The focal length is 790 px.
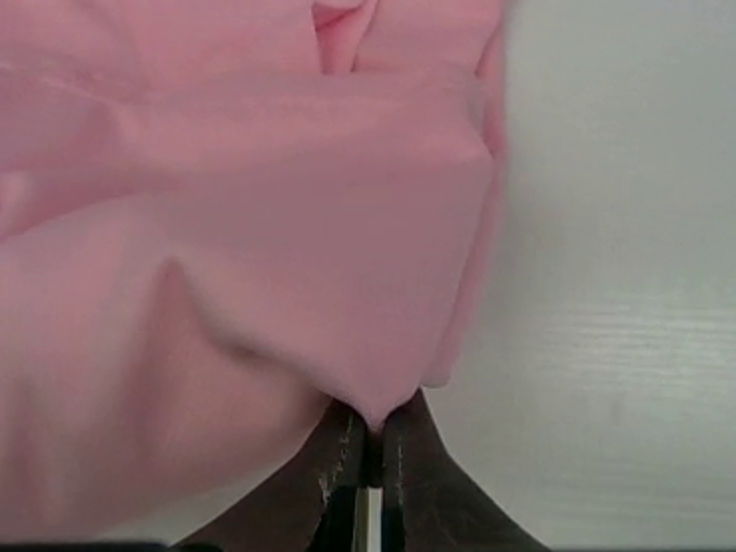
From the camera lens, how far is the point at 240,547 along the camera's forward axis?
0.077 meters

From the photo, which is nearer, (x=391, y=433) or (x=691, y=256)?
(x=391, y=433)

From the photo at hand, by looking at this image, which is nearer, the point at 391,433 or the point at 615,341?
the point at 391,433

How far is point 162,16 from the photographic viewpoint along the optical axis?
289mm

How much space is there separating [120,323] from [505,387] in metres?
0.164

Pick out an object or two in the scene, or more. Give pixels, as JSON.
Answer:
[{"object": "pink t-shirt", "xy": [188, 218]}]

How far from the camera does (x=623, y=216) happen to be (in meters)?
0.280

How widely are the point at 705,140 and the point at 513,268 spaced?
8.4 cm

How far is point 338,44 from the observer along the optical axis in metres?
0.278

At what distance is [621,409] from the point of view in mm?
268

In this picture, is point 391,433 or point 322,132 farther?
point 322,132

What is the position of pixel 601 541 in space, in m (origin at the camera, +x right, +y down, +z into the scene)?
(0.079, 0.090, 0.261)

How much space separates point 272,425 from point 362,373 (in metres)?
0.029

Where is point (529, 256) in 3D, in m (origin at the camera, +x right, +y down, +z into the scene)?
(0.058, -0.007, 0.281)

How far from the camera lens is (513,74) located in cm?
29.3

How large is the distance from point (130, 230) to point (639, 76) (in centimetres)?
21.1

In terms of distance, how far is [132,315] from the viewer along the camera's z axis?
0.461 feet

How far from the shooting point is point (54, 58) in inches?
11.35
